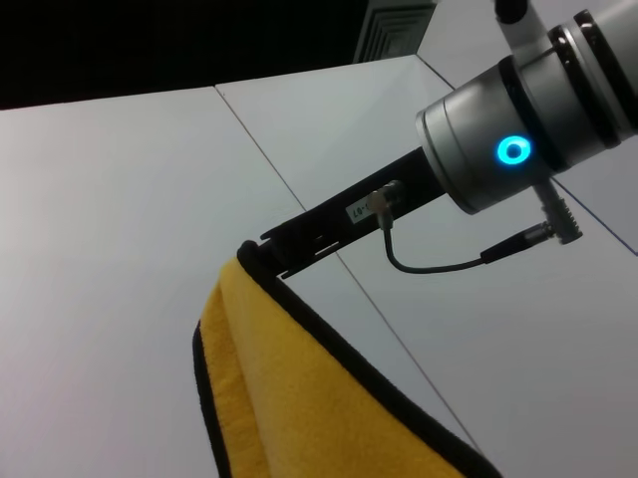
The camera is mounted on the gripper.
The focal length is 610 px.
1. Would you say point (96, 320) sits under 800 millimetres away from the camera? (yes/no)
yes
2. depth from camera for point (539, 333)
624 millimetres
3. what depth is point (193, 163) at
687 millimetres
